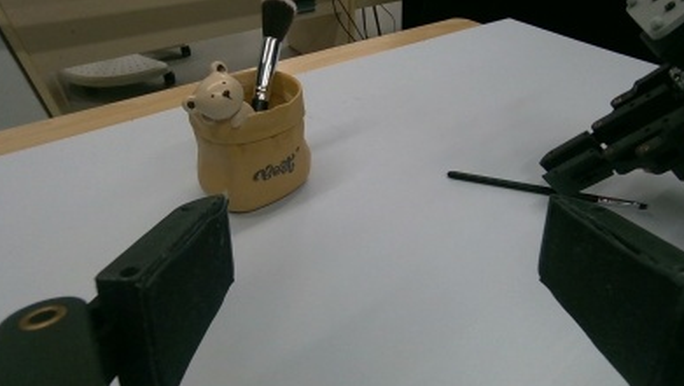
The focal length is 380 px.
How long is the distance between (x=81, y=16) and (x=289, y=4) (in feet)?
4.026

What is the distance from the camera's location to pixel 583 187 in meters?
0.271

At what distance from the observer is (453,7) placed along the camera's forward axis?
1.410 meters

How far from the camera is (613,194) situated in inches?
11.61

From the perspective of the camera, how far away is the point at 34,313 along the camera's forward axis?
63 millimetres

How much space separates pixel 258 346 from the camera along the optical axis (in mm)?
203

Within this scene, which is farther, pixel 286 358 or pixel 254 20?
pixel 254 20

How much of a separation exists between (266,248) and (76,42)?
1312mm

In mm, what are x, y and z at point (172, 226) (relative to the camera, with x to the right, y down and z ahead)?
(-36, 7, 81)

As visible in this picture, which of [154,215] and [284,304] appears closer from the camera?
[284,304]

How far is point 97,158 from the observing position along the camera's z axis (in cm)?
33.4

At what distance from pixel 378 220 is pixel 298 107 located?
0.098 metres

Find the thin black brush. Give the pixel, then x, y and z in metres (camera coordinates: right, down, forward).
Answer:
[536,187], at (0.154, -0.004, 0.297)

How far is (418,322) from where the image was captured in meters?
0.213

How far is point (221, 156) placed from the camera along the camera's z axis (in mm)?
250

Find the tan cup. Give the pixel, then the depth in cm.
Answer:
(247, 154), 25.0 cm

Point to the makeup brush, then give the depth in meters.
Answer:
(268, 42), 0.273 meters

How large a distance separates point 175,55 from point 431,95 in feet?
6.752

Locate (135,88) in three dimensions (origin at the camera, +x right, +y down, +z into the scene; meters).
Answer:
(-0.967, -0.492, 1.782)

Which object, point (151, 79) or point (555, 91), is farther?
point (151, 79)
